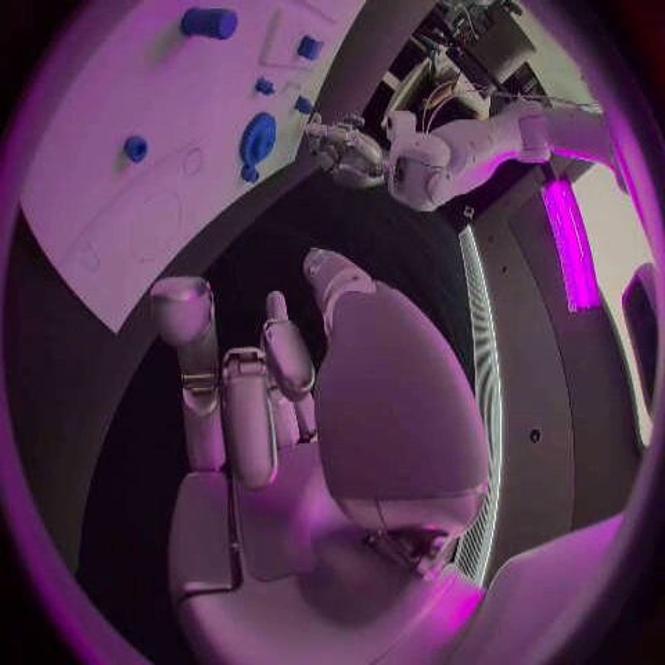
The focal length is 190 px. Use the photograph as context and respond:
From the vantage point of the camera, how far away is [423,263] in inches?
51.50

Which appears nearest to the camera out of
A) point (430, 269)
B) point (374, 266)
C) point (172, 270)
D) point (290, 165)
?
point (172, 270)

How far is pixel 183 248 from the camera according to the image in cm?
19.5

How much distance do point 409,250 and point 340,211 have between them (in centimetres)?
60.1

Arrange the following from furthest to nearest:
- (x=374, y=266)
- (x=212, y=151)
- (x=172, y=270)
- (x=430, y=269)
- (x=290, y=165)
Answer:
(x=430, y=269) → (x=374, y=266) → (x=290, y=165) → (x=172, y=270) → (x=212, y=151)

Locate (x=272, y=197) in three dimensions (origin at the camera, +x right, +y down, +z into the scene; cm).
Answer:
(-12.2, -24.3, 37.3)

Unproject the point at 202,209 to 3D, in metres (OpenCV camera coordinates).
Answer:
(-0.155, -0.123, 0.188)

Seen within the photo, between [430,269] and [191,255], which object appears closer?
[191,255]

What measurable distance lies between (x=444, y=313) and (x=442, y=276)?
0.35m

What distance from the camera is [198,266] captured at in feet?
0.86

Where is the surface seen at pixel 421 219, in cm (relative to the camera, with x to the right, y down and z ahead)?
(95.0, -89.5, 160.2)

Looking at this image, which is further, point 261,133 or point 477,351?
point 477,351

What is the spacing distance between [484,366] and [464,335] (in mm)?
269

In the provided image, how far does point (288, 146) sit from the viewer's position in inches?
10.89

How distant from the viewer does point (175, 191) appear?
12.9 cm

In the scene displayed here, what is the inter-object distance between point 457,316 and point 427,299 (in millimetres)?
455

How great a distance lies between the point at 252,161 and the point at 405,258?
121.5 cm

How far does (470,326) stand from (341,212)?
142.2 cm

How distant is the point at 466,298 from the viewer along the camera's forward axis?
5.198 ft

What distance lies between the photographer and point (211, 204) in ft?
0.65

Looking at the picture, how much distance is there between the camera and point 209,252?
0.890 feet

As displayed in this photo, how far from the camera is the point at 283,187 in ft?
1.29

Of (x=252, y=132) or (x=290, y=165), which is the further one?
(x=290, y=165)
